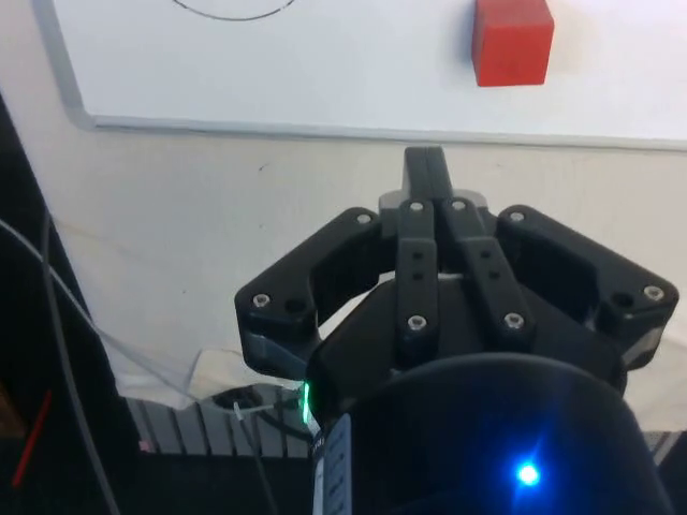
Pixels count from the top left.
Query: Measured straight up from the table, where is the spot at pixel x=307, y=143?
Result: 0 cm
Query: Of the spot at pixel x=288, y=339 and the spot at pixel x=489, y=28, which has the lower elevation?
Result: the spot at pixel x=489, y=28
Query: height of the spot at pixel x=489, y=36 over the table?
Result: 6 cm
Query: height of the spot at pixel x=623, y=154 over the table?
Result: 0 cm
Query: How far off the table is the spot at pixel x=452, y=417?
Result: 45 cm
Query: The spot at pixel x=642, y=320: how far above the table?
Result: 41 cm
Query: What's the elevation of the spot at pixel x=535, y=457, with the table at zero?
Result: 45 cm
